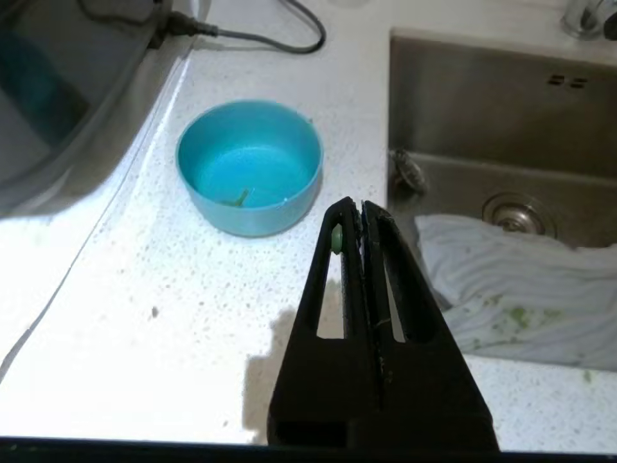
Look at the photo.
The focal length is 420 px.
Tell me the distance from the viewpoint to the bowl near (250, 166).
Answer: 36.0 cm
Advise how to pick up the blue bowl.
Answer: Grip it gently by the rim and keep it level.
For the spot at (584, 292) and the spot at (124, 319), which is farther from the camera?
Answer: the spot at (584, 292)
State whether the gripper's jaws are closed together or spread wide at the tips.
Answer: Closed together
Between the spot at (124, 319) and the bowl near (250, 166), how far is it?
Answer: 15.7 cm
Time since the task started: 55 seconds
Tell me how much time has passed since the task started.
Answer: 55 seconds
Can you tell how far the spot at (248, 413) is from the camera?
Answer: 27.2 cm
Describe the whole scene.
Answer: A black gripper reaches over a speckled white counter towards a round blue bowl. On the right is a metal sink with a pale, green-stained cloth in it. A dark cable and part of a large grey object are at the upper left.
